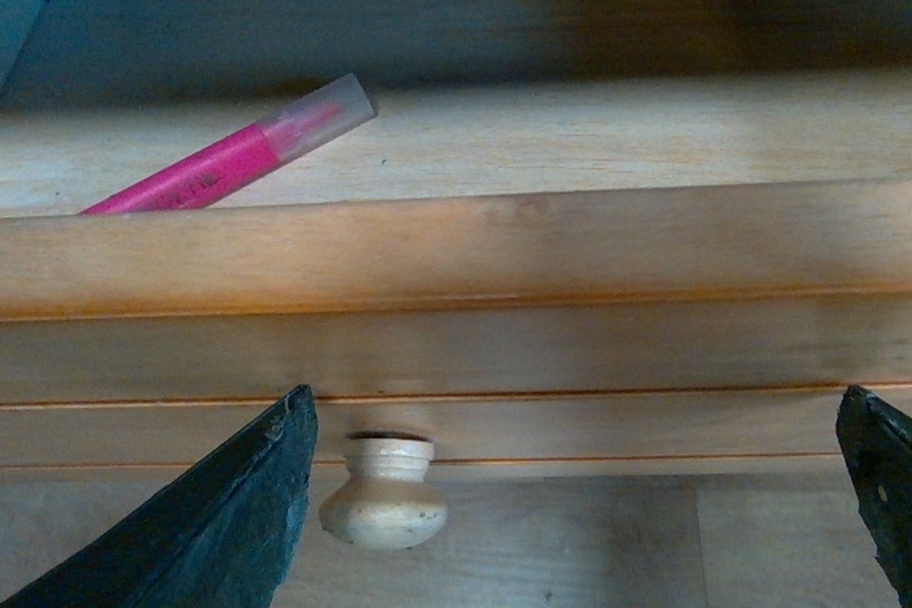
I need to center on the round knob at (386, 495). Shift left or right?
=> left
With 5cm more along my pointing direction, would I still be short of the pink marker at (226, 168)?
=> yes
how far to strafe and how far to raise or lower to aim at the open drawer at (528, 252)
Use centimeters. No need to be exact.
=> 1cm to the left, 4cm up
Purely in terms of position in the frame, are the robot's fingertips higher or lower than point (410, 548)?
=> higher
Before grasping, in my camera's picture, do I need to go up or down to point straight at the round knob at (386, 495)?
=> down
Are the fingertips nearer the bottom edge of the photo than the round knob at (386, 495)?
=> no
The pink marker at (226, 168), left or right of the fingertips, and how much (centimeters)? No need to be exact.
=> 10cm to the left
